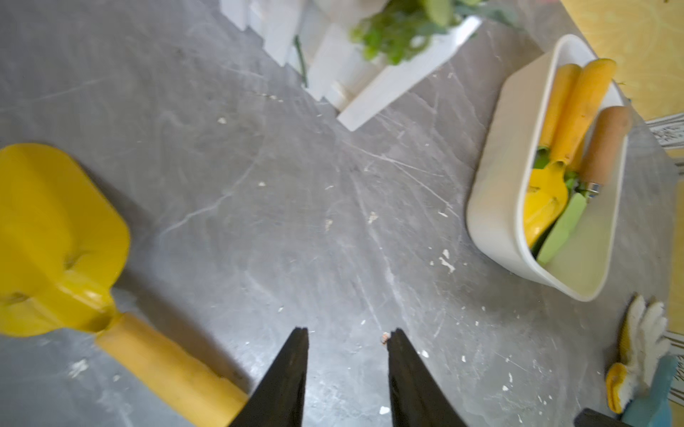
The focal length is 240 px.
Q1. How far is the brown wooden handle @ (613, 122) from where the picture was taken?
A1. Close to 249 mm.

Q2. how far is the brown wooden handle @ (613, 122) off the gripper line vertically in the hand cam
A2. The brown wooden handle @ (613, 122) is 50 mm up.

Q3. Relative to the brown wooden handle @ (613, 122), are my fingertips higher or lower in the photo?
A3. In the photo, the fingertips appear lower than the brown wooden handle @ (613, 122).

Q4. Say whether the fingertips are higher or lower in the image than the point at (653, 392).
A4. The fingertips are higher in the image.

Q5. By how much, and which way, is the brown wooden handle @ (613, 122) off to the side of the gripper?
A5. Approximately 285 mm to the right.

